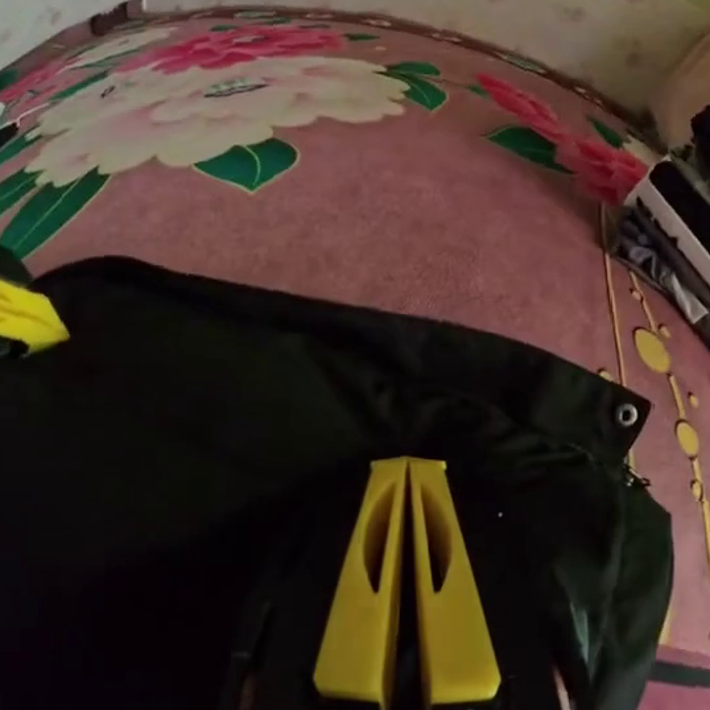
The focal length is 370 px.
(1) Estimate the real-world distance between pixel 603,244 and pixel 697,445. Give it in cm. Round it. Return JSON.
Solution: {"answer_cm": 26}
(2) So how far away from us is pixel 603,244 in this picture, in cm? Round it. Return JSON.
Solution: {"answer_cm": 39}
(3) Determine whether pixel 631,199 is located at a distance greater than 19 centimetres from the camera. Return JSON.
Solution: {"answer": true}
